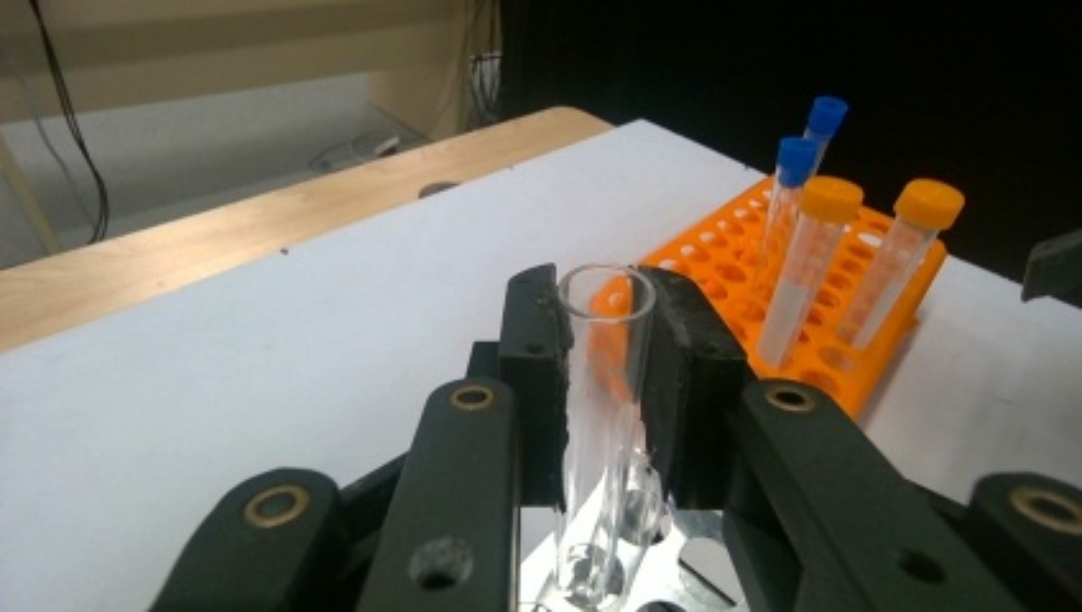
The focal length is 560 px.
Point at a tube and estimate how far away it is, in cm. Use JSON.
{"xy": [930, 202], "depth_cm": 21.1}
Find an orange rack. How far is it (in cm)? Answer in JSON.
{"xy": [710, 251], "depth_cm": 31.5}
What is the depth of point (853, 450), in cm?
6.4
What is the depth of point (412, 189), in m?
0.456
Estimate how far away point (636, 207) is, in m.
0.438
